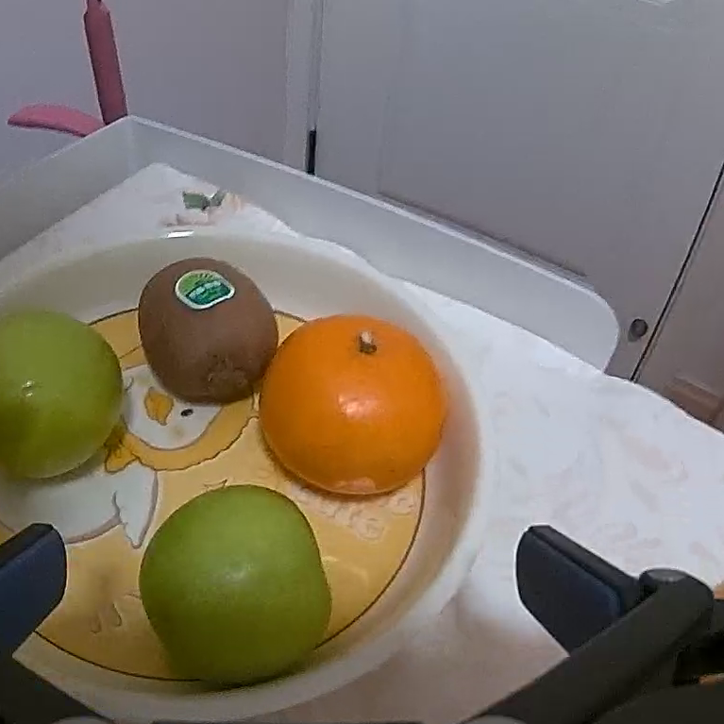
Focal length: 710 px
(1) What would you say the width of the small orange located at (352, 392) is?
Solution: I'd say 5.8 centimeters.
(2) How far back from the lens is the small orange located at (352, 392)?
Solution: Close to 20.8 centimeters.
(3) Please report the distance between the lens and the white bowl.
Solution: 28.6 centimeters or so.
